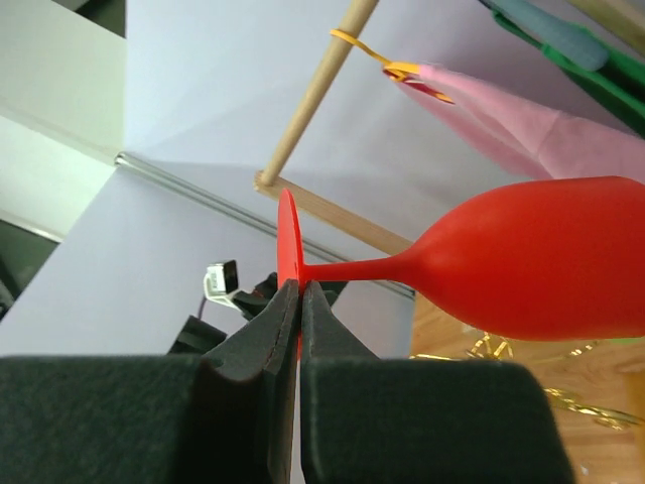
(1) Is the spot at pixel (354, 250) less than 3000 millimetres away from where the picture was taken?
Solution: yes
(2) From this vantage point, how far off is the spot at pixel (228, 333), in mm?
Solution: Roughly 976 millimetres.
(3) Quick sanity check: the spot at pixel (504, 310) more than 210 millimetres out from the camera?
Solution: no
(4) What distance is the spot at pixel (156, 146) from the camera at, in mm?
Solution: Roughly 1007 millimetres.
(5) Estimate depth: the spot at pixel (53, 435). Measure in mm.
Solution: About 30 millimetres from the camera.
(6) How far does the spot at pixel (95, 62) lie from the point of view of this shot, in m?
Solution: I'd say 1.295 metres.
